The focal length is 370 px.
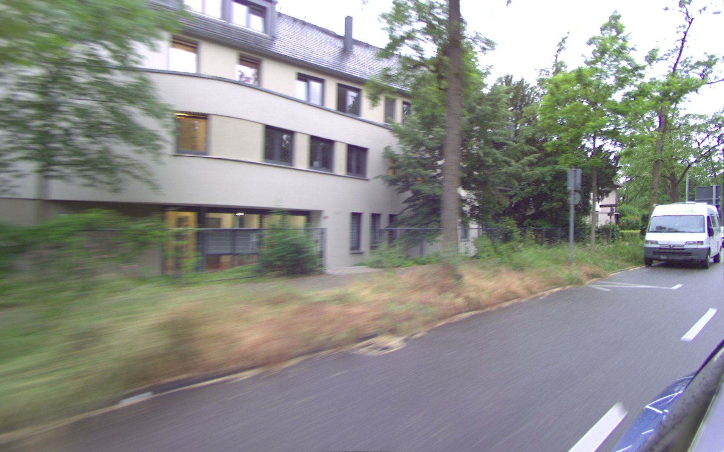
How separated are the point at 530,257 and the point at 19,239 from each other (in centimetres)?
1049

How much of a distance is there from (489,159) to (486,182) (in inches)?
116

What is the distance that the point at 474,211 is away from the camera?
55.5 ft

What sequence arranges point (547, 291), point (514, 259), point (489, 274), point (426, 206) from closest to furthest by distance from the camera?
point (547, 291), point (489, 274), point (514, 259), point (426, 206)

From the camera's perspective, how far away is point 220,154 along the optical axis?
12269 millimetres

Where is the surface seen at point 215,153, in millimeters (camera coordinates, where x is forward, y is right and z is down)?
(12209, -4630, -2155)

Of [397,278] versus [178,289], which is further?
[397,278]

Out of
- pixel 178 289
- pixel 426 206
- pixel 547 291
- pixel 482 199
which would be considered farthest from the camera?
pixel 482 199

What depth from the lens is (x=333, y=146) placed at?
15.7 m

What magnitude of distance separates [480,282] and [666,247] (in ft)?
37.1

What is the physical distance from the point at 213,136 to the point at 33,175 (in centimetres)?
517

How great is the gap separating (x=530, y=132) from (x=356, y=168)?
1196 cm

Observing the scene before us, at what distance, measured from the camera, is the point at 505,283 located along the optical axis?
8.10 meters

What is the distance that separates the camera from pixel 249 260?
9060mm

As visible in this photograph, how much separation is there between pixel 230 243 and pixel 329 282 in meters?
6.91

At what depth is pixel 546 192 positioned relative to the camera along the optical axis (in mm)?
23787

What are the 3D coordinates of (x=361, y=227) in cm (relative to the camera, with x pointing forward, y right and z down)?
(1682, 20, 27)

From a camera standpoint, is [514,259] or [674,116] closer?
[514,259]

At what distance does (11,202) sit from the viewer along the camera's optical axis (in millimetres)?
10806

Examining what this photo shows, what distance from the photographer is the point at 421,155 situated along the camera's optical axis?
15880mm

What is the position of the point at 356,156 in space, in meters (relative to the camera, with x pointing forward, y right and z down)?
(16.68, -0.04, -2.79)

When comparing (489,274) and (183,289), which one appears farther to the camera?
(489,274)

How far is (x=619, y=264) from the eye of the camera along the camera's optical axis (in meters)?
13.4
